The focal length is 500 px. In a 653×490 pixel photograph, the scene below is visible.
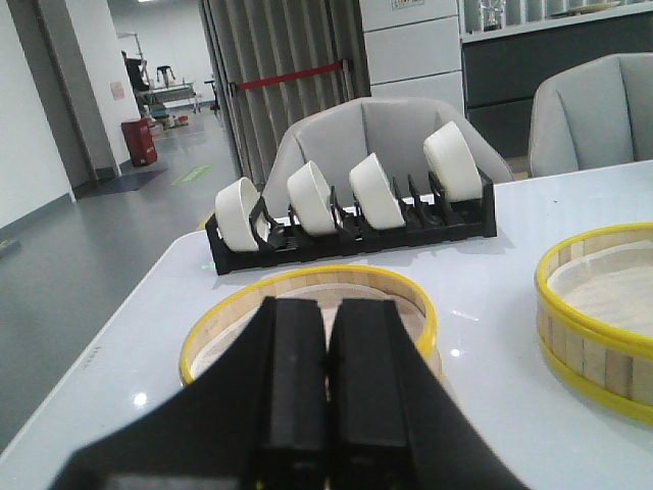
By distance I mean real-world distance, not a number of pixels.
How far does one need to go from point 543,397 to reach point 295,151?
0.727 meters

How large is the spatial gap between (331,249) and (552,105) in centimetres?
62.7

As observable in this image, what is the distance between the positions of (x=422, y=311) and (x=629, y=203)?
45.6 centimetres

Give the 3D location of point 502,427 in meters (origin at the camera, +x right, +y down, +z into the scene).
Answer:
(0.130, 0.152, 0.374)

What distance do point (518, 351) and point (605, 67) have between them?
849 millimetres

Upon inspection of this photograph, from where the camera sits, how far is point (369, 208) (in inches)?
27.14

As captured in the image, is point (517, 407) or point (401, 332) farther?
point (517, 407)

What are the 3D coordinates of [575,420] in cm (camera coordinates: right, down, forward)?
(18.2, 14.4, 36.9)

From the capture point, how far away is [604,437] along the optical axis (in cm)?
35.0

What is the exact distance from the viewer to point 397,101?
41.93 inches

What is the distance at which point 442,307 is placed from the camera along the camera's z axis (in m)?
0.545

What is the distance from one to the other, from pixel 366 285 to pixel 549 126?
69.3 cm

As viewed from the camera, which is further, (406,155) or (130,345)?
(406,155)

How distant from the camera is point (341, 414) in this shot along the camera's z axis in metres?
0.078

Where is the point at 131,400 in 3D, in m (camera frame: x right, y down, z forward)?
(-0.188, 0.171, 0.483)

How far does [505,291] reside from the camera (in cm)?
55.4

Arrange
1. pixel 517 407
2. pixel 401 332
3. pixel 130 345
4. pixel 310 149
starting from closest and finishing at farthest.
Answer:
pixel 401 332 → pixel 517 407 → pixel 130 345 → pixel 310 149

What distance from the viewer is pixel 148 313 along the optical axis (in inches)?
25.56

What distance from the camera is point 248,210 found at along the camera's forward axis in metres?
0.726

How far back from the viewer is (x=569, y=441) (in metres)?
0.352

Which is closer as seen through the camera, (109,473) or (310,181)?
(109,473)

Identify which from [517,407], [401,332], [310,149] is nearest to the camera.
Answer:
[401,332]

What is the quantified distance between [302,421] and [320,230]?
63.7 centimetres
